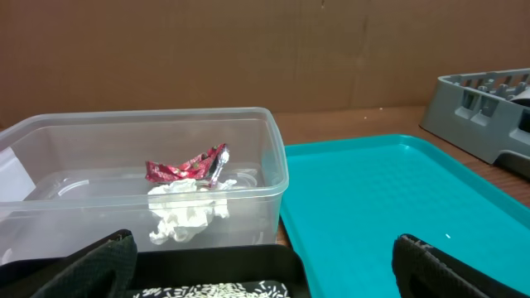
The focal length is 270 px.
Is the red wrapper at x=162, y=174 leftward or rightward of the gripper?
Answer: left
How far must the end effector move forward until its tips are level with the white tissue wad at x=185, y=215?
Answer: approx. 11.2 cm
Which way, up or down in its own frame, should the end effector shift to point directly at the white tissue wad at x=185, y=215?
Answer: down
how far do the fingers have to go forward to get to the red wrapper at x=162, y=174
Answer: approx. 22.3 cm
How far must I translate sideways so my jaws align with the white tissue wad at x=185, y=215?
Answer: 6.9 cm to the left
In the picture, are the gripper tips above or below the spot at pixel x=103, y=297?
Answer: above
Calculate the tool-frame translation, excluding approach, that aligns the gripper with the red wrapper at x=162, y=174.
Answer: 13.2 cm to the left, then 10.7 cm down
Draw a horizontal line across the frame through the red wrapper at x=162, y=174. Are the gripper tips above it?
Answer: no
